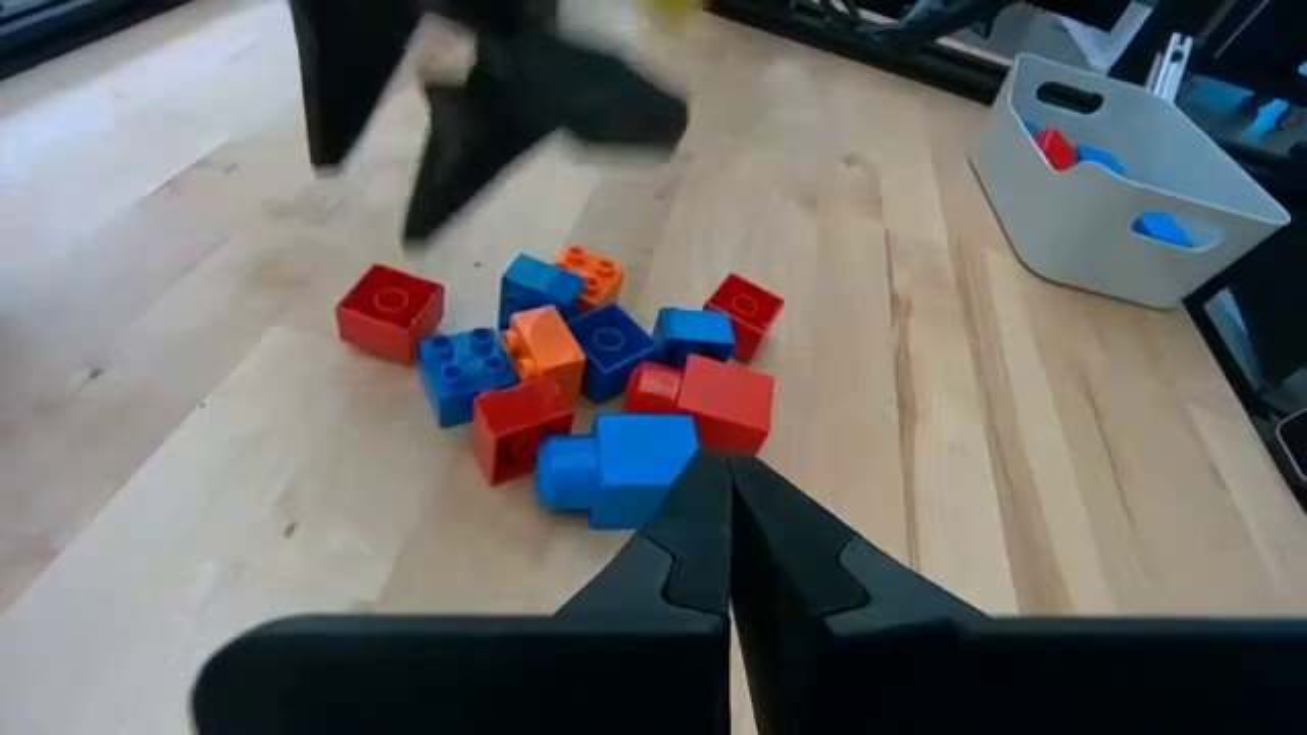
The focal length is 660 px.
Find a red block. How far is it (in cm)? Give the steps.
Location: (393, 305)
Opposite edges: (344, 299), (433, 328)
Span in pixels = sqrt((433 - 344)^2 + (328 - 299)^2) = 94 px
Actual span: about 3.6 cm
Depth = focal length * actual span / span in pixels = 660 * 3.6 / 94 = 25.3 cm
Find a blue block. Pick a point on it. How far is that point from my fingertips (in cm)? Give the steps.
Where the fingertips would meet: at (720, 490), depth: about 11.0 cm
Blue block: at (464, 368), depth: about 25.6 cm
Forward = object depth - fingertip depth = 25.6 - 11.0 = 14.6 cm
Right of the fingertips: about -8.5 cm
Down from the fingertips: about -2.1 cm
Distance = sqrt(forward^2 + right^2 + down^2) = sqrt(14.6^2 + (-8.5)^2 + (-2.1)^2) = 17.0 cm
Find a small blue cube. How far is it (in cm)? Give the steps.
Location: (691, 329)
Opposite edges: (654, 337), (734, 337)
Span in pixels = 734 - 654 = 80 px
Actual span: about 3.5 cm
Depth = focal length * actual span / span in pixels = 660 * 3.5 / 80 = 28.9 cm
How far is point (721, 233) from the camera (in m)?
0.395
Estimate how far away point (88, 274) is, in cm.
26.9
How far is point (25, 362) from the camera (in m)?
0.237
